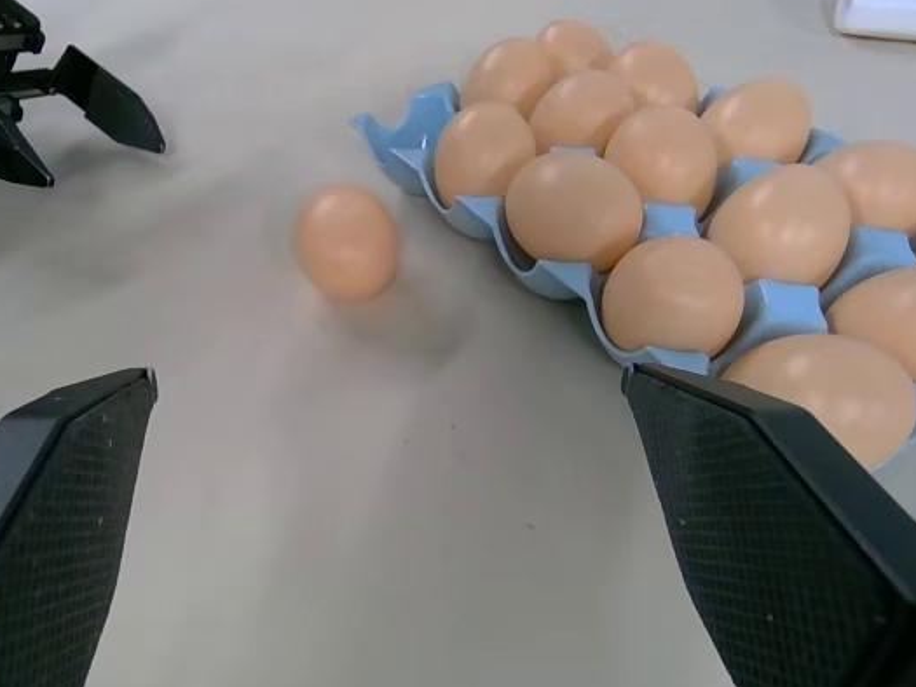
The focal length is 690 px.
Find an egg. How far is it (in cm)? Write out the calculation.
Pixel: (349, 243)
Edge pixels: (346, 185), (346, 304)
Apparent size = 304 − 185 = 119 px
Physical size ≈ 4.5 cm
Depth = focal length × physical size ÷ apparent size = 690 × 4.5 ÷ 119 = 26.1 cm
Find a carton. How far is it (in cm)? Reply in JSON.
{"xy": [405, 135], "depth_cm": 32.0}
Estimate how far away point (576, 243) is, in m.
0.23
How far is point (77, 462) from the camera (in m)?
0.07
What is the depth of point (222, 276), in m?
0.29
